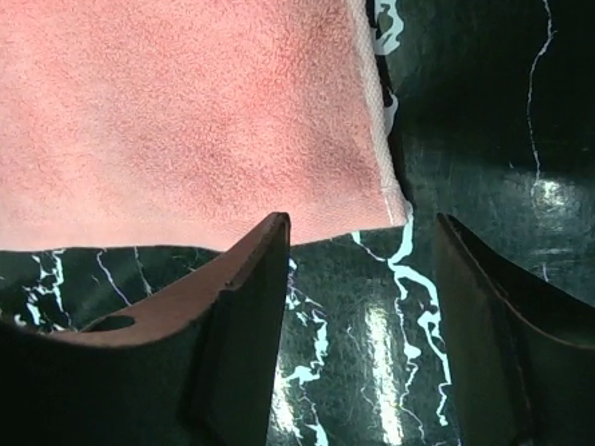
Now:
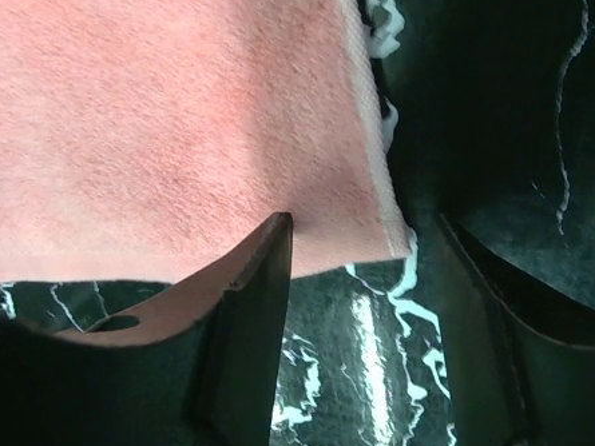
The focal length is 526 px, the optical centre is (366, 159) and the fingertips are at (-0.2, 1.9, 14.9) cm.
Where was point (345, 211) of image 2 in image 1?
[352, 184]
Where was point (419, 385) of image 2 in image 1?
[414, 345]
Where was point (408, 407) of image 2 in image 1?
[404, 367]
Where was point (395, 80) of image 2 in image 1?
[395, 74]
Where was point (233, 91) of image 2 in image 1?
[262, 80]
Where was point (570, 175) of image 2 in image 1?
[540, 155]
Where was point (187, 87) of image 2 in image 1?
[225, 76]
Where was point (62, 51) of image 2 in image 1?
[123, 45]
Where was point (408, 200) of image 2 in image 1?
[405, 176]
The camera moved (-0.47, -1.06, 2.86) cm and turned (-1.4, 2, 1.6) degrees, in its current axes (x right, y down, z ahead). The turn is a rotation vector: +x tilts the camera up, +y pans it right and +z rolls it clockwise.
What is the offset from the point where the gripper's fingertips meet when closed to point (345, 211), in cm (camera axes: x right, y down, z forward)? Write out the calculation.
Same point in image 1: (352, 184)
Lens distortion: small
Without the rotation = (352, 184) rotated by (1.4, -2, -1.6) degrees = (334, 172)
Shift in y = 172 - 211 = -39 px
Pixels from centre = 172 - 159 = 13 px
Depth = (focal length * move down - pixels from centre * move ahead) / shift = (526 * (-1.06) - 13 * 2.86) / (-39) = (-557.56 - 37.18) / (-39) = -594.74 / (-39) = 15.2 cm
Right of the camera = (x - centre x) * depth / focal length = (345 - 366) * 15.2 / 526 = -0.6 cm
Down from the camera = (y - centre y) * depth / focal length = (211 - 159) * 15.2 / 526 = 1.5 cm
Offset = (right, down, depth) - fingertips = (-0.6, 1.5, 15.2) - (-0.2, 1.9, 14.9) = (-0.4, -0.4, 0.3) cm
If I closed now, would that point be between the fingertips? maybe
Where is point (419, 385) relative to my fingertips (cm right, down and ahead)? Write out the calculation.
Same point in image 1: (414, 345)
Lens distortion: small
Without the rotation = (414, 345) rotated by (1.4, -2, -1.6) degrees = (400, 329)
Shift in y = 329 - 385 = -56 px
Pixels from centre = 329 - 159 = 170 px
Depth = (focal length * move down - pixels from centre * move ahead) / shift = (526 * (-1.06) - 170 * 2.86) / (-56) = (-557.56 - 486.2) / (-56) = -1043.76 / (-56) = 18.6 cm
Right of the camera = (x - centre x) * depth / focal length = (419 - 366) * 18.6 / 526 = 1.9 cm
Down from the camera = (y - centre y) * depth / focal length = (385 - 159) * 18.6 / 526 = 8.0 cm
Offset = (right, down, depth) - fingertips = (1.9, 8.0, 18.6) - (-0.2, 1.9, 14.9) = (2.1, 6.1, 3.7) cm
If I closed now, would that point be between the fingertips? no
